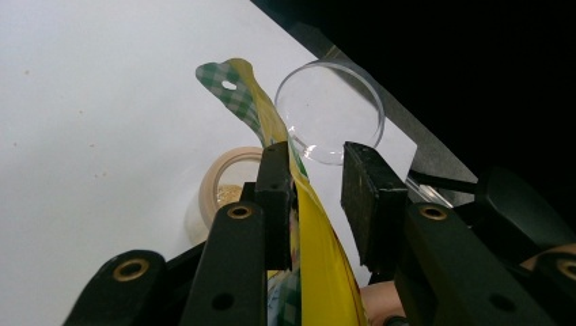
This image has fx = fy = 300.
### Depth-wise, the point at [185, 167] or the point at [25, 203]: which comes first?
the point at [25, 203]

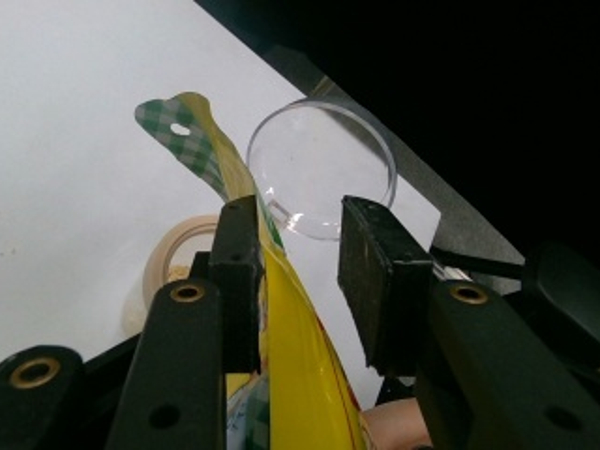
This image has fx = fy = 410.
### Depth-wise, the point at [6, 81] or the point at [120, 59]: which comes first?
the point at [6, 81]

